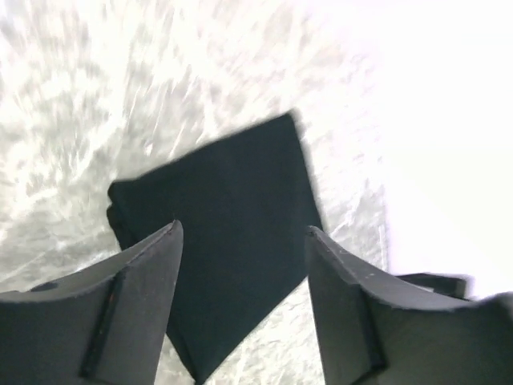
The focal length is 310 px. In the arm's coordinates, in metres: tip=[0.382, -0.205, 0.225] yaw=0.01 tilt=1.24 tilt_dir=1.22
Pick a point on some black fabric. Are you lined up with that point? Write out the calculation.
Black fabric: pixel (239, 194)
Going straight down, the gripper lands at: (95, 243)
Gap right in the picture ≈ 0.165 m
Gap up in the picture ≈ 0.069 m
Picture right, in the arm's axes = (cos(yaw), sin(yaw)) = (cos(0.01), sin(0.01)) = (1.000, 0.010)
Picture up, in the arm's axes = (-sin(yaw), cos(yaw)) = (-0.010, 1.000)
Move = gap right × picture right + gap up × picture up = 0.165 × (1.000, 0.010) + 0.069 × (-0.010, 1.000) = (0.164, 0.071) m
New position = tip + move = (0.382, -0.205) + (0.164, 0.071) = (0.546, -0.134) m
Length of the move = √(0.164² + 0.071²) = 0.179 m
Lined up (within 0.02 m)? 0.179 ≥ 0.02, so no
